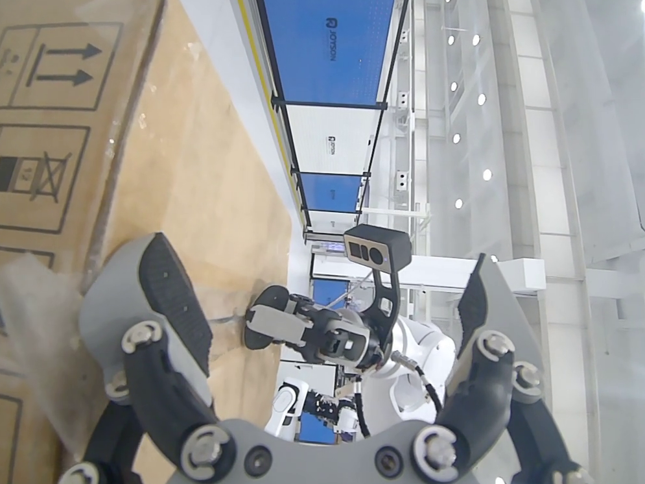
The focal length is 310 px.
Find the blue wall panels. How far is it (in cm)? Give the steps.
Position in the image: (331, 32)
Endpoints: (268, 18), (389, 24)
Size in the image = sqrt((389 - 268)^2 + (24 - 18)^2) = 121 px
Actual size: about 89.3 cm
Depth = focal length * actual size / size in the image = 310 * 89.3 / 121 = 228.8 cm
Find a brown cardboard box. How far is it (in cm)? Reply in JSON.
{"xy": [181, 175], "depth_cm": 12.5}
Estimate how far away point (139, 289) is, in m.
0.083
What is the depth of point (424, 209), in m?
6.538
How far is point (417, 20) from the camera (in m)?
6.652
